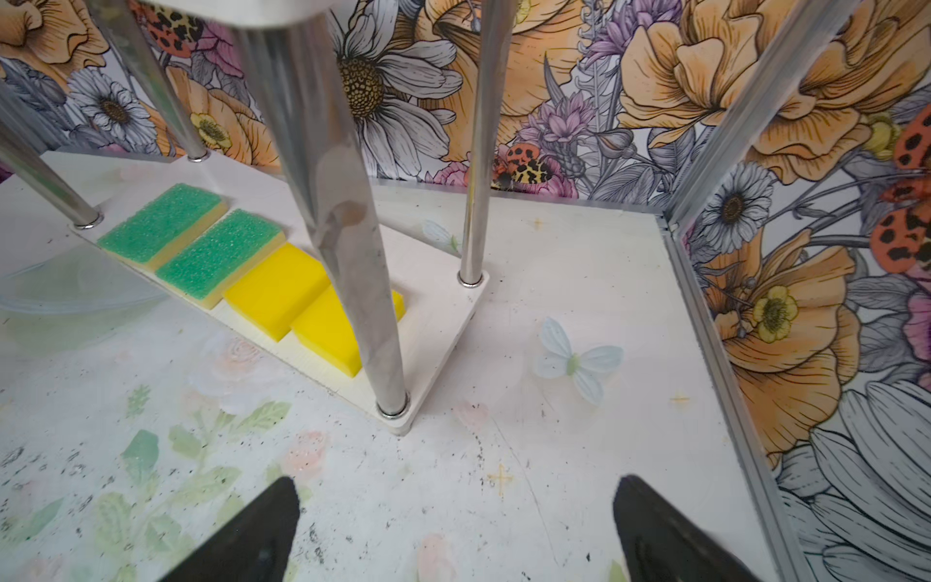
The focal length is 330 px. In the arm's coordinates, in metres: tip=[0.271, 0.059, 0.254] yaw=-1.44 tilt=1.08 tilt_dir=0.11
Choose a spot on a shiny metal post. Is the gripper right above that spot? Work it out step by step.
Shiny metal post: pixel (292, 73)
Going straight down, the gripper lands at: (445, 535)
Error right in the picture ≈ -0.044 m
Error up in the picture ≈ 0.085 m
Picture right, in the arm's axes = (cos(yaw), sin(yaw)) = (cos(-1.44), sin(-1.44)) = (0.130, -0.991)
Picture up, in the arm's axes = (-sin(yaw), cos(yaw)) = (0.991, 0.130)
Move = error right × picture right + error up × picture up = -0.044 × (0.130, -0.991) + 0.085 × (0.991, 0.130) = (0.079, 0.055) m
Target = tip + move = (0.271, 0.059) + (0.079, 0.055) = (0.350, 0.114) m
Distance to move = √(0.079² + 0.055²) = 0.096 m
Lined up (within 0.02 m)? 0.096 ≥ 0.02, so no
